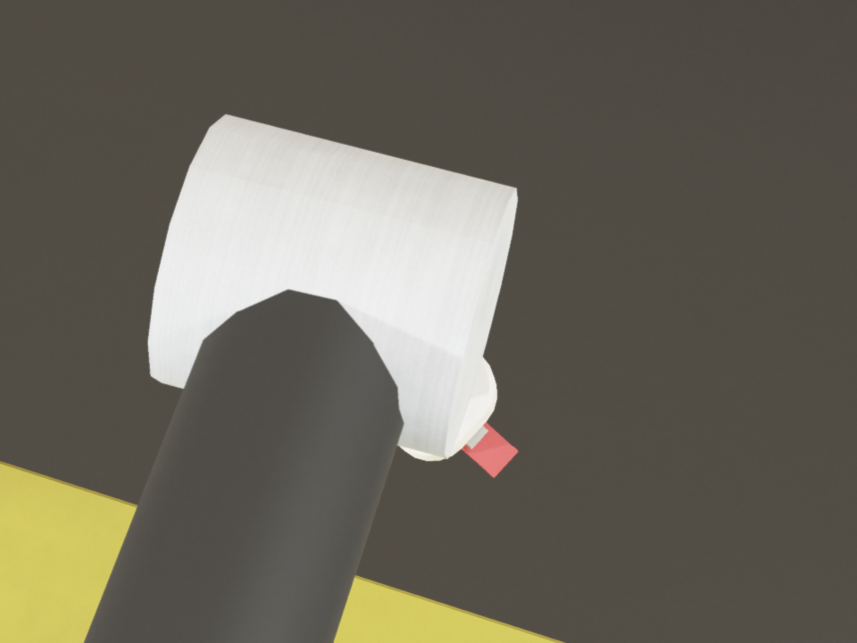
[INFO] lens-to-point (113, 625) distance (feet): 2
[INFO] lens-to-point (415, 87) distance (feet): 8
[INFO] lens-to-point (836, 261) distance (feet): 8
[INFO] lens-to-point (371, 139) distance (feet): 8
